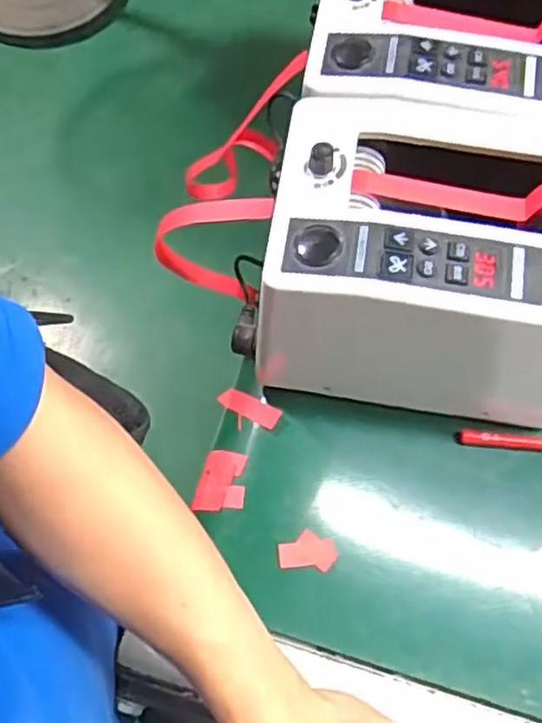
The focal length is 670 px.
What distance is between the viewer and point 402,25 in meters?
0.428

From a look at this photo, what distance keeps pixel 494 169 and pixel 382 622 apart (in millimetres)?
282

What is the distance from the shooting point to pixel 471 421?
1.543 ft

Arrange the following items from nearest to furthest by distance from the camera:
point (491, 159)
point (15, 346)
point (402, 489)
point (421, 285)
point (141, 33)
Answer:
1. point (15, 346)
2. point (421, 285)
3. point (491, 159)
4. point (402, 489)
5. point (141, 33)

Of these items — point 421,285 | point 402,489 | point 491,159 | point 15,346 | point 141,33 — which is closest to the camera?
point 15,346

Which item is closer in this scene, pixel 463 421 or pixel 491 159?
pixel 491 159

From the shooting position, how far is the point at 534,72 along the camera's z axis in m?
0.414

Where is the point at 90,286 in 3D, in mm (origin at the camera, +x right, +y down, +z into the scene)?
(-380, -151, 1417)

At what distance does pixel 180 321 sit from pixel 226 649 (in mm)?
1095

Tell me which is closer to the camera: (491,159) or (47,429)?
(47,429)

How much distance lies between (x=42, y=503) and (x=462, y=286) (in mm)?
230

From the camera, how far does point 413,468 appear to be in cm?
46.2

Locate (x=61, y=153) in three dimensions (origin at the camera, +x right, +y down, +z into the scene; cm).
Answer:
(-44.9, -43.8, 146.8)

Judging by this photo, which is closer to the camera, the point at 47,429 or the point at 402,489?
the point at 47,429

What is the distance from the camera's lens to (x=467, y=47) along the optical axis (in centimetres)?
41.5

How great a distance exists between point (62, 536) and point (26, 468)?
0.035 m

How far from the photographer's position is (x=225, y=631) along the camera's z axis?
295 mm

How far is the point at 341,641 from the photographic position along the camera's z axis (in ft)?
1.346

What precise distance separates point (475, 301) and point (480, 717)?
251 millimetres

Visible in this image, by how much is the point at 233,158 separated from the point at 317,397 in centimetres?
24.0

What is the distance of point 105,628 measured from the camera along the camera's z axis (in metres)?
0.387

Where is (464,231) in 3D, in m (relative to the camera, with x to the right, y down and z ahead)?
(0.103, -0.068, 0.365)

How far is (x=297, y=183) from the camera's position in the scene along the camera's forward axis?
1.260 feet
